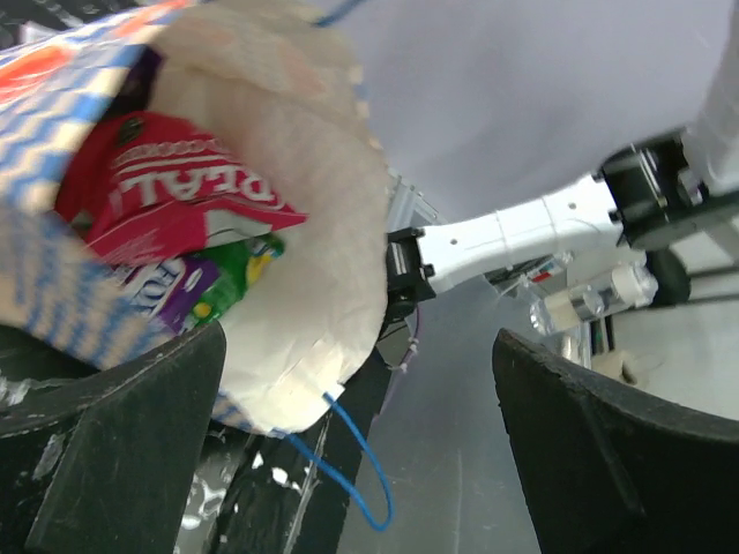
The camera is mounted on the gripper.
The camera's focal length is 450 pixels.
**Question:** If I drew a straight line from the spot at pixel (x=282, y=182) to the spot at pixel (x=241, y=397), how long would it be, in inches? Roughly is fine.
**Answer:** 8 inches

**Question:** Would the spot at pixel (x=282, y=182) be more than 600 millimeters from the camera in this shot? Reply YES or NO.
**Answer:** NO

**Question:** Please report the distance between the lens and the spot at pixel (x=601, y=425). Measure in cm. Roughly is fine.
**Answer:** 8 centimeters

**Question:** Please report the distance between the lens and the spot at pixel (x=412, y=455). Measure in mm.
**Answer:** 556 millimeters

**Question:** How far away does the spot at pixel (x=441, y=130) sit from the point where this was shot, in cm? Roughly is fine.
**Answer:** 69 centimeters

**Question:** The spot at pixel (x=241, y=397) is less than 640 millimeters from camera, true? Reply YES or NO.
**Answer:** YES

